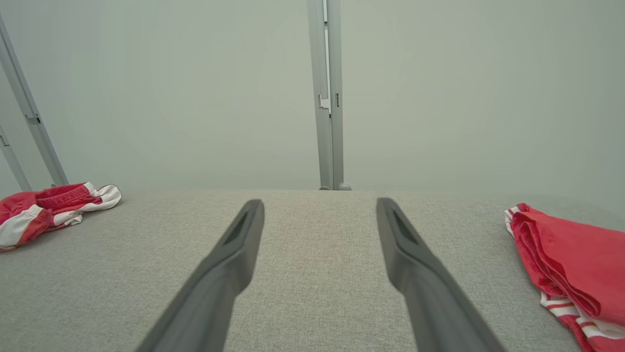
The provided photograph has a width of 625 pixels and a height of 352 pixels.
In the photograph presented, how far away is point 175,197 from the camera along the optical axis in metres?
0.549

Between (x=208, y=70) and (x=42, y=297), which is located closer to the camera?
(x=42, y=297)

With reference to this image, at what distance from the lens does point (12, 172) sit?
891mm

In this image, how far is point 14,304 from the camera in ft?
1.005

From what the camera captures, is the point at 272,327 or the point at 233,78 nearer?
the point at 272,327

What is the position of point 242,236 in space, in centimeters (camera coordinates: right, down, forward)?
(-2.2, 1.9, 8.9)

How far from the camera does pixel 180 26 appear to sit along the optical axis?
0.764 m

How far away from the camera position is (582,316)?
22.8cm

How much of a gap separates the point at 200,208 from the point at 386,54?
0.556 m

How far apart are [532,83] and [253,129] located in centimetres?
71.1

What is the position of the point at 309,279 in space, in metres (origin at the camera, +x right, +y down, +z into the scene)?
(-0.003, 0.112, 0.304)

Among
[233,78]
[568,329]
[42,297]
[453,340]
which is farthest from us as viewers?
[233,78]

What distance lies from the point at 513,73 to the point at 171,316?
32.52 inches

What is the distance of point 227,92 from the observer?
2.650ft

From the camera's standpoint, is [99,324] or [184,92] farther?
[184,92]

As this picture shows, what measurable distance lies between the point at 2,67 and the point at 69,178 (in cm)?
41.2

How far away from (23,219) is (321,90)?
648mm

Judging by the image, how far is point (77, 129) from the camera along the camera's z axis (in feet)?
3.131

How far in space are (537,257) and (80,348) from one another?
18.14 inches

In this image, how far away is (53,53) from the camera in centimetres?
86.3

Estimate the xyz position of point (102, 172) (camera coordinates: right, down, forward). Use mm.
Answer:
(-755, -11, 1006)

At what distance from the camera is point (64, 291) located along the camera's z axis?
0.318m

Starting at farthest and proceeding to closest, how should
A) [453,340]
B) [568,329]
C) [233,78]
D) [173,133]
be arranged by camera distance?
[173,133] → [233,78] → [568,329] → [453,340]
